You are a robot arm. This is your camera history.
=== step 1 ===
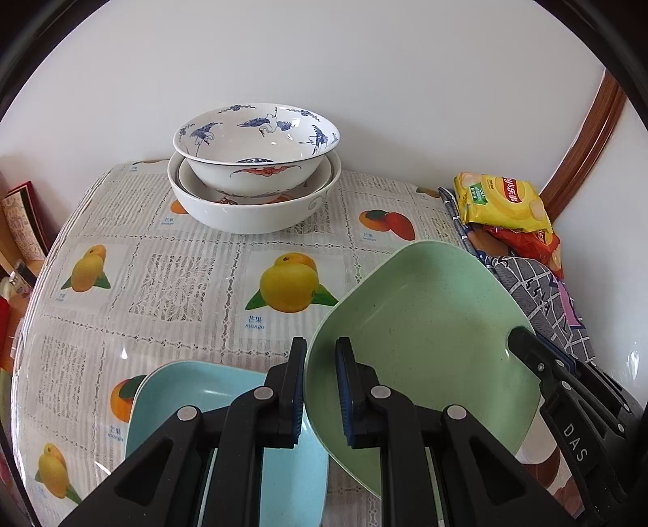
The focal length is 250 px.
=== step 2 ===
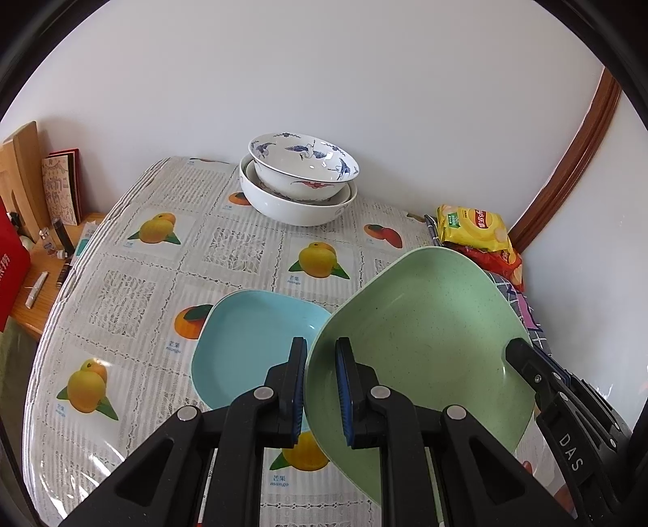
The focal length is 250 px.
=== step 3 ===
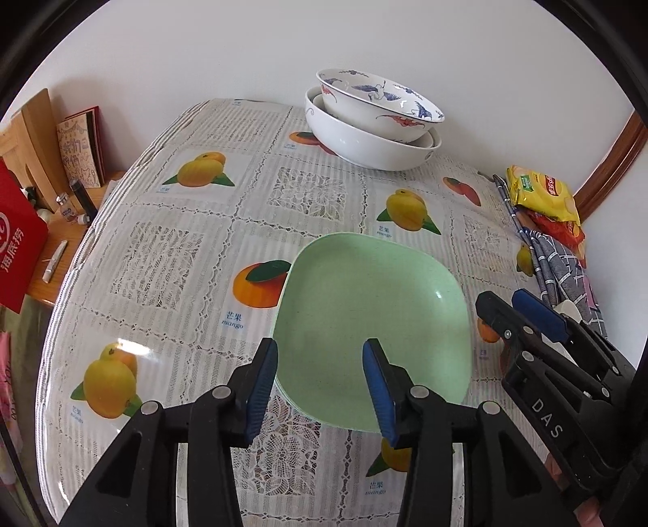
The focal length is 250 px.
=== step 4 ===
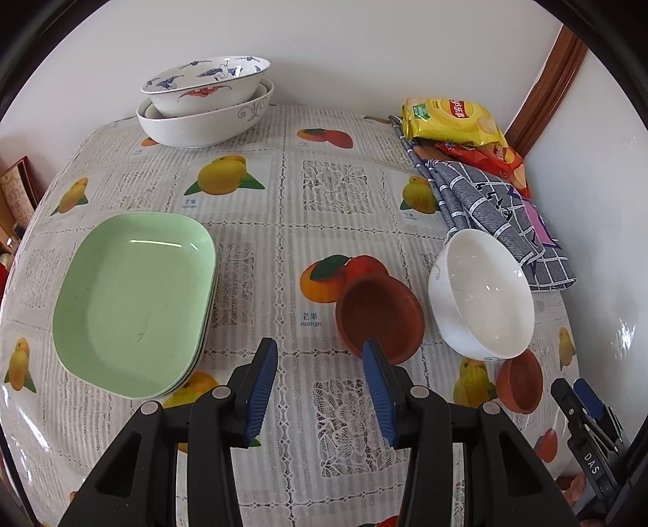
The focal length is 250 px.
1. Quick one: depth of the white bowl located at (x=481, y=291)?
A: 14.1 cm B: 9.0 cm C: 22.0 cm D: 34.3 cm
C
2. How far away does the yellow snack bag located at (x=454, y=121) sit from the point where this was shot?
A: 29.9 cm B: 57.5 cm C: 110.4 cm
A
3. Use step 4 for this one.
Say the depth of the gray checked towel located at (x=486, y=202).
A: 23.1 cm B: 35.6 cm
A
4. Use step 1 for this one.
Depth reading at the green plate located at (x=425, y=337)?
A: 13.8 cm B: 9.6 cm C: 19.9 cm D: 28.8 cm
A
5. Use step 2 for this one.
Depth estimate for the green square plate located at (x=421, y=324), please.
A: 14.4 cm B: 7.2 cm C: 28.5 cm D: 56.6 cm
A
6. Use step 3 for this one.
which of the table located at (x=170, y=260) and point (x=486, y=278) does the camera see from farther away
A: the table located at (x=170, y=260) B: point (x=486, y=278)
B
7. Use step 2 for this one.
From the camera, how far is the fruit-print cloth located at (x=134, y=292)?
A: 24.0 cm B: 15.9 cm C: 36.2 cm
A
